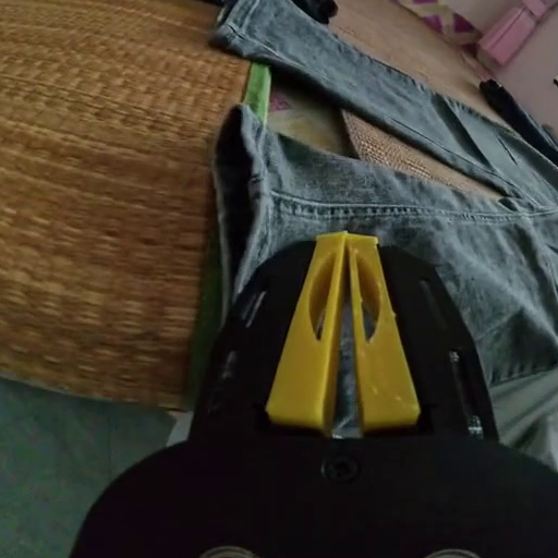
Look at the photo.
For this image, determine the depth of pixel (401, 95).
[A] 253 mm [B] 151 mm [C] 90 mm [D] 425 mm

D

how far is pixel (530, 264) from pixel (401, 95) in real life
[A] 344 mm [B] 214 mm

A

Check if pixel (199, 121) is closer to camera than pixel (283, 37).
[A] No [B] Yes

B

